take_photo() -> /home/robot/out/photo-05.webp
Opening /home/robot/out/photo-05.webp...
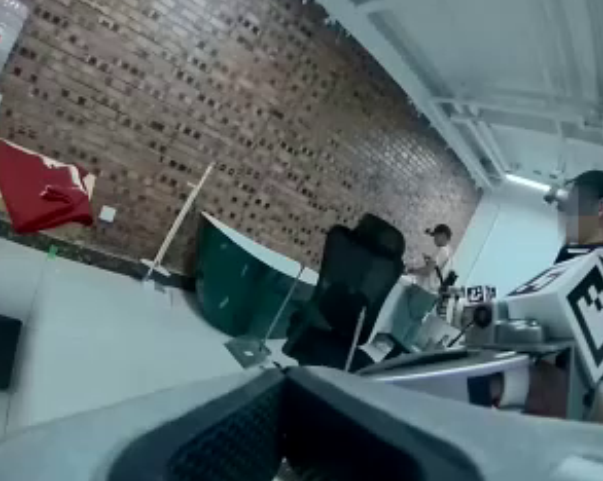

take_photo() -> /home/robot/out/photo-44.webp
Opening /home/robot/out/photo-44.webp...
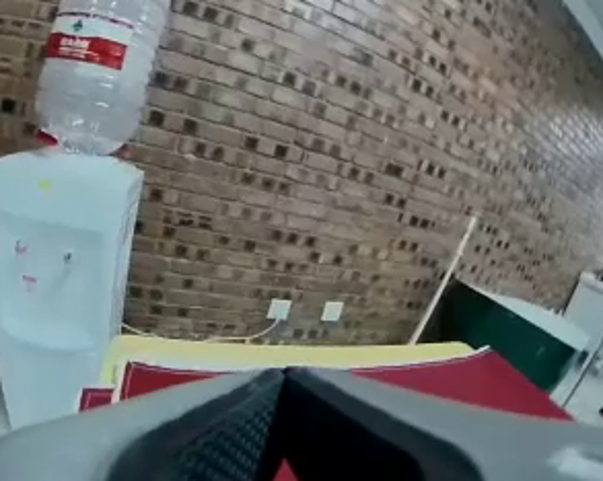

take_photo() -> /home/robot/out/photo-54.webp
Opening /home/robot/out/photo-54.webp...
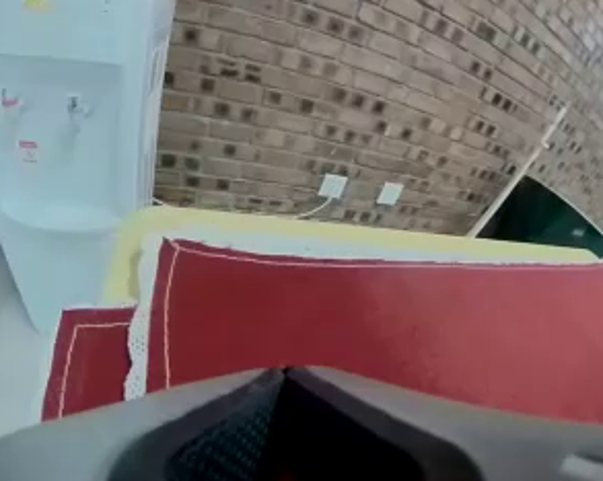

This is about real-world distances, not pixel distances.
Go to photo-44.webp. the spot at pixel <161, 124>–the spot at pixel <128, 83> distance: 0.30 m.
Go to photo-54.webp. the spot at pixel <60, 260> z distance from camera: 0.52 m.
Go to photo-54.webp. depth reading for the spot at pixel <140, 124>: 0.44 m.
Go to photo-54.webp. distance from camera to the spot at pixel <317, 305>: 0.15 m.
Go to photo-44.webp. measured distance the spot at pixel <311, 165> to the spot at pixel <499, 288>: 1.56 m.
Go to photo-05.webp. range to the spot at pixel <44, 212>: 0.56 m.
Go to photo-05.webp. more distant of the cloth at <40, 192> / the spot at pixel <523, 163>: The spot at pixel <523, 163>.
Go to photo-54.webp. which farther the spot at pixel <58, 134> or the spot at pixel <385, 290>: The spot at pixel <58, 134>.
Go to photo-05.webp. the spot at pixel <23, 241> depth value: 1.54 m.
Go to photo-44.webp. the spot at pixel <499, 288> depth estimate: 1.83 m.
